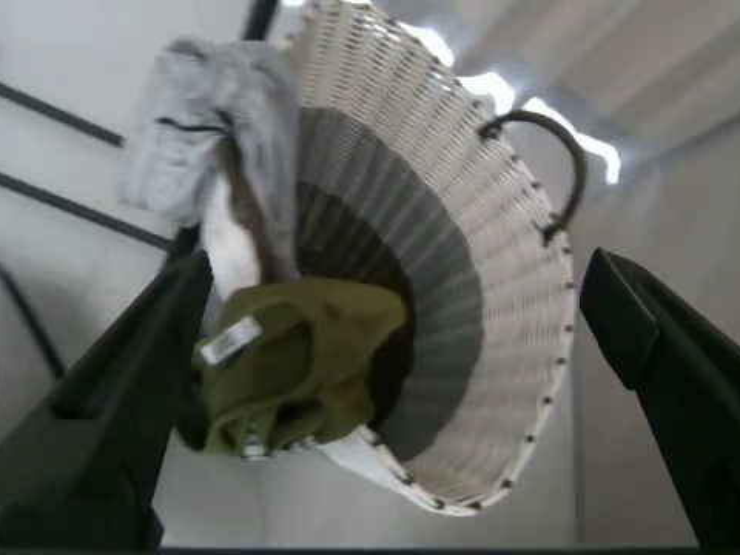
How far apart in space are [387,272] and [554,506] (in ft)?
1.89

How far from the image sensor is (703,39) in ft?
3.35

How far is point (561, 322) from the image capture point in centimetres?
49.4

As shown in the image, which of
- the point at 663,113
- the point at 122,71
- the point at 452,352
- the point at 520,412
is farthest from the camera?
the point at 663,113

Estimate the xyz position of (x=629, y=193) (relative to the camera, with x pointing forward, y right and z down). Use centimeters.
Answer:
(121.2, 62.8, -20.3)

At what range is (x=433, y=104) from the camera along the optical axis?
0.58m

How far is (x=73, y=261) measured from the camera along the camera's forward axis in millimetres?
733

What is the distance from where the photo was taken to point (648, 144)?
126.6 centimetres

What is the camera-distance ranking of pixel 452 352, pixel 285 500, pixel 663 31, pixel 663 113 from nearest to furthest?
pixel 452 352 < pixel 285 500 < pixel 663 31 < pixel 663 113

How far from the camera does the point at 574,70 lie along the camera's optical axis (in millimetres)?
1136

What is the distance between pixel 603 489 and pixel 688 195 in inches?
24.95

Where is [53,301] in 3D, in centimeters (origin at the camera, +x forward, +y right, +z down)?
(70.5, -45.1, 3.4)

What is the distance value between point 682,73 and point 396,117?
84.0 cm

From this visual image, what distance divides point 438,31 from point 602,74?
0.38 metres

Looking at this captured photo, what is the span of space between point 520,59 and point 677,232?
1.660ft

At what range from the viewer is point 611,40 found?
3.473ft

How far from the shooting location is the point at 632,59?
3.573ft

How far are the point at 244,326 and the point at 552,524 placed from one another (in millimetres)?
849

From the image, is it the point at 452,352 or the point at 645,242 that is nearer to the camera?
the point at 452,352

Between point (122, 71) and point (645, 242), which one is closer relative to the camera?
point (122, 71)

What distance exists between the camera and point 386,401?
2.254 feet

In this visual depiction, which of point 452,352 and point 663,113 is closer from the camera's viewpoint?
point 452,352

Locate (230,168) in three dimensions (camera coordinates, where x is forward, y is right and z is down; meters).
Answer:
(0.355, -0.098, -0.077)
